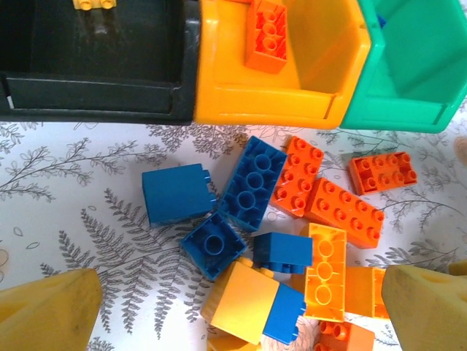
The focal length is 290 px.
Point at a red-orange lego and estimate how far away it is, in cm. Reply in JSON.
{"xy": [331, 206], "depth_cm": 22.1}
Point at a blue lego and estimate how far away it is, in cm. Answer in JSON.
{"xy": [252, 183], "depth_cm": 21.1}
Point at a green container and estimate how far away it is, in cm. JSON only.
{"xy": [411, 89], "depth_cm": 29.3}
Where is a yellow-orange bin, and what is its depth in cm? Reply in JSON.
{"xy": [310, 94], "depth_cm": 21.4}
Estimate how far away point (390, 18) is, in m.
0.313
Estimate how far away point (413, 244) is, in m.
0.258
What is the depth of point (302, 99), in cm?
21.3
